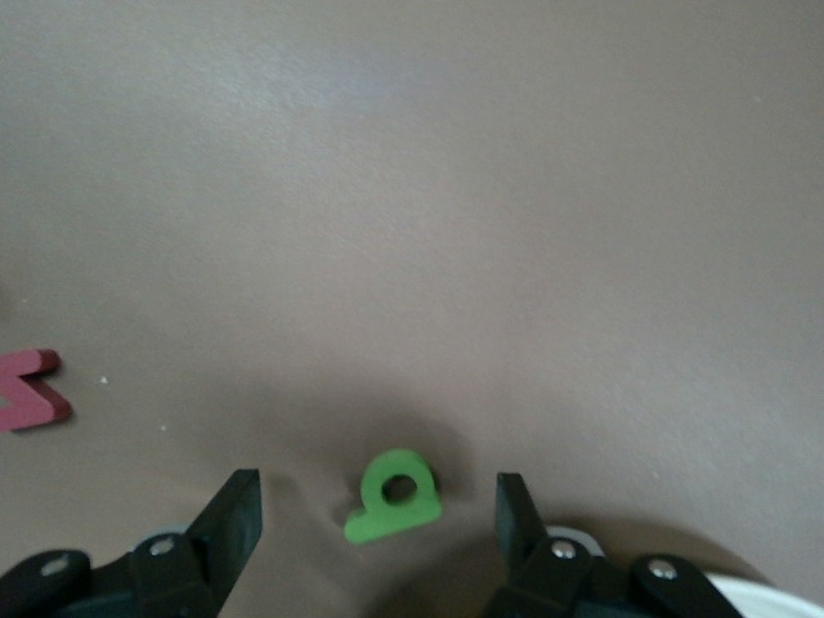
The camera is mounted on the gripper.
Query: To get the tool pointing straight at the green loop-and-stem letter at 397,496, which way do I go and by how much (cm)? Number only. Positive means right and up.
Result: +0.5, -0.3
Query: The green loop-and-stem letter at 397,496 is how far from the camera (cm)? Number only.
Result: 16.6
